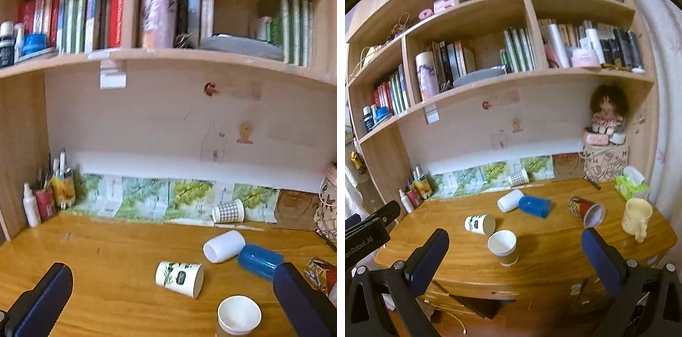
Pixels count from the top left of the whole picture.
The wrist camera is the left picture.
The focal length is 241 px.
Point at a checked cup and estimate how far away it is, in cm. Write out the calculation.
Position in the image: (227, 211)
Edge pixels: (211, 214), (244, 210)
Apparent size = sqrt((244 - 211)^2 + (214 - 210)^2) = 33 px
True size: about 9.8 cm
Distance = focal length * true size / apparent size = 241 * 9.8 / 33 = 71.6 cm
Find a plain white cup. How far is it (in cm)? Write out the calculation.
Position in the image: (224, 245)
Edge pixels: (204, 256), (243, 238)
Apparent size = sqrt((243 - 204)^2 + (256 - 238)^2) = 43 px
True size: about 10.3 cm
Distance = focal length * true size / apparent size = 241 * 10.3 / 43 = 57.7 cm
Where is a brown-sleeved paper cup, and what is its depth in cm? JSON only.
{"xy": [237, 321], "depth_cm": 33.1}
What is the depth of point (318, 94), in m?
0.570
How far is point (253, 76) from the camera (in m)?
0.583
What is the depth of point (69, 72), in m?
0.626
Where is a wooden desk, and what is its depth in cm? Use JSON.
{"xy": [100, 298], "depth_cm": 44.1}
